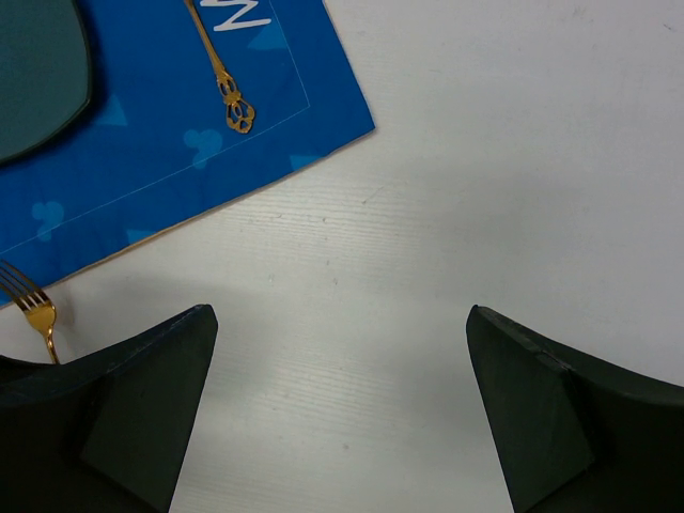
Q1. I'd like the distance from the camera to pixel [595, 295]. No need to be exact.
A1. approximately 312 mm

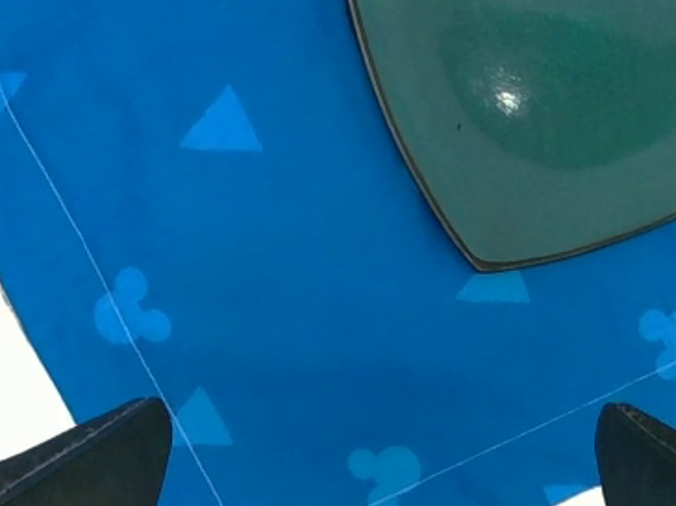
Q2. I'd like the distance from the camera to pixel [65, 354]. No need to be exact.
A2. approximately 337 mm

